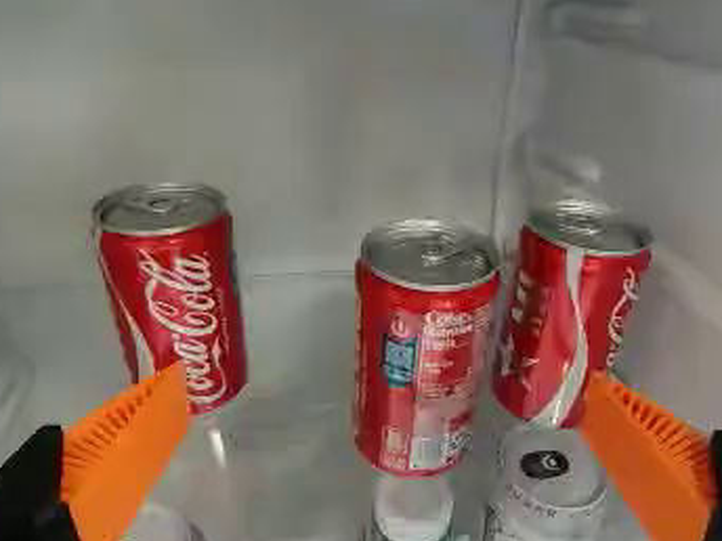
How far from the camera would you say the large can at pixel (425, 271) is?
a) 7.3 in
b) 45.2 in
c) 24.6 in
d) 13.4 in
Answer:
a) 7.3 in
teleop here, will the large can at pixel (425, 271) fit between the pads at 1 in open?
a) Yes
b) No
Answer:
b) No
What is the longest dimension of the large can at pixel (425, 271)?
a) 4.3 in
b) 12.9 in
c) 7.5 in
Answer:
a) 4.3 in
